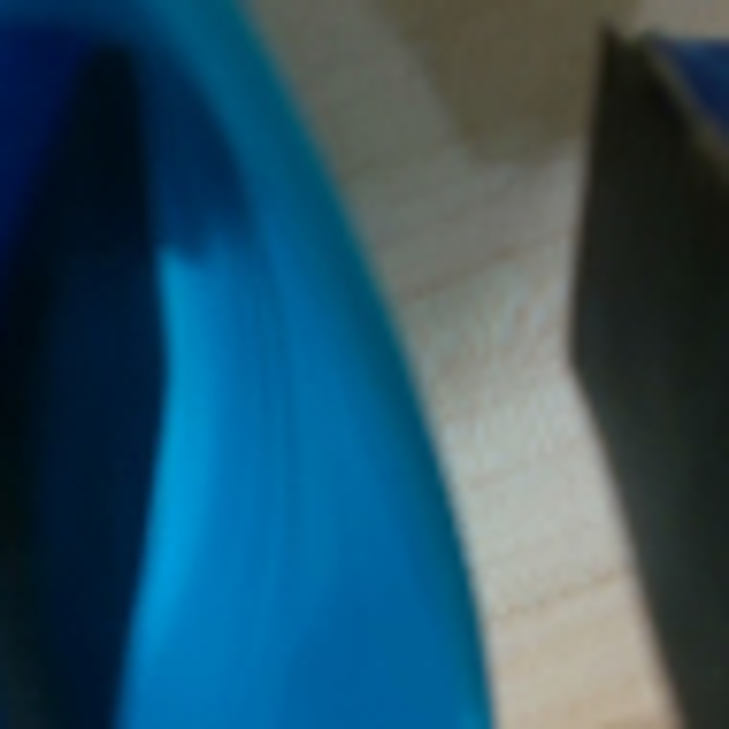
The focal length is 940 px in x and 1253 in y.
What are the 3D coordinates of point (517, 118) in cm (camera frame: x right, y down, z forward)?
(1.2, -1.5, 7.7)

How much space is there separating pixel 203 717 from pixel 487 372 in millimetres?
35

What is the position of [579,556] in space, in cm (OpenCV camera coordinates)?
(2.3, 1.6, 10.3)

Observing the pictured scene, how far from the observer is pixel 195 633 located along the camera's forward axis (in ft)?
0.274

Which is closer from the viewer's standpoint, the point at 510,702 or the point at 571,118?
the point at 571,118

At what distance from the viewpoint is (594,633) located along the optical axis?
110 mm

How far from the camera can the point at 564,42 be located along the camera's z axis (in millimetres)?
75

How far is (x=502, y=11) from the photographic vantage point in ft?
0.238

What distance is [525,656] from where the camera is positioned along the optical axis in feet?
0.358

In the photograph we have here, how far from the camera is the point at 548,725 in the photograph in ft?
0.382

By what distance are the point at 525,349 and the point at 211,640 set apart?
35 millimetres

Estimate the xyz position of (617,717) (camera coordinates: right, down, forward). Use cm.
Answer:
(3.1, 3.3, 11.8)

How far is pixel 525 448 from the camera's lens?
0.094 meters

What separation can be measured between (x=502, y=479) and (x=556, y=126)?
0.095 ft

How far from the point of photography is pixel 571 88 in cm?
7.6

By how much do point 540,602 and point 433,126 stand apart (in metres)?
0.047

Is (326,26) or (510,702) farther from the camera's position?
(510,702)

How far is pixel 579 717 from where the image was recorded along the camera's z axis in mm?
117
